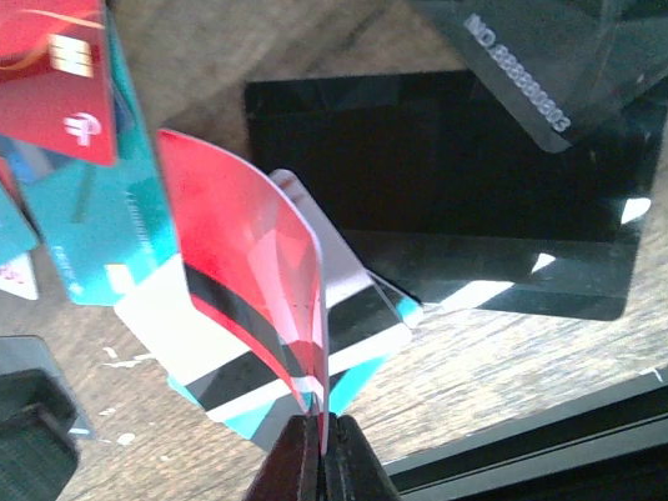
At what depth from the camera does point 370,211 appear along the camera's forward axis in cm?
11.7

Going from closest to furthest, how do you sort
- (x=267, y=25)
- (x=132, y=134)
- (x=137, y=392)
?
(x=267, y=25) → (x=132, y=134) → (x=137, y=392)

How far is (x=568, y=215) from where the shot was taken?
4.09 inches

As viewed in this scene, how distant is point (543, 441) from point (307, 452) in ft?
0.31

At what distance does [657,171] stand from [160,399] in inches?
6.51

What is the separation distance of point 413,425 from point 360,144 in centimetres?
8.4

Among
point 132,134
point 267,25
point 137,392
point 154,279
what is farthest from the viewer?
point 137,392

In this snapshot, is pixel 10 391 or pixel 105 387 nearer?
pixel 10 391

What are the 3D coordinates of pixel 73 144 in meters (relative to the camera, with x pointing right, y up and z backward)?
(-0.072, 0.029, -0.132)

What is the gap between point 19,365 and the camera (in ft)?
0.64

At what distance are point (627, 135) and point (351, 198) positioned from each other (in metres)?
0.06

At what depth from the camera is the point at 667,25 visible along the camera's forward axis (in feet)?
0.28

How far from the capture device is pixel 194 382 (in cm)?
16.5

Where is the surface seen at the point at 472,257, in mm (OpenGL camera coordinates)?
(32, -2, -114)

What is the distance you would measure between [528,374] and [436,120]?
0.07 m

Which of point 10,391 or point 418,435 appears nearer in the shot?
point 10,391

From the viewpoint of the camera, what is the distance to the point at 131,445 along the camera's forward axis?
196mm

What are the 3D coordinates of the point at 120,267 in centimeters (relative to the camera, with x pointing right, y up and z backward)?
(-6.8, -0.6, -15.2)

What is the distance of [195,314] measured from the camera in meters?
0.15

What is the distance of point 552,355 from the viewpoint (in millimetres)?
120

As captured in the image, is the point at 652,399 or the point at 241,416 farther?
the point at 241,416

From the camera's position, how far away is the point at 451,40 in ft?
0.32
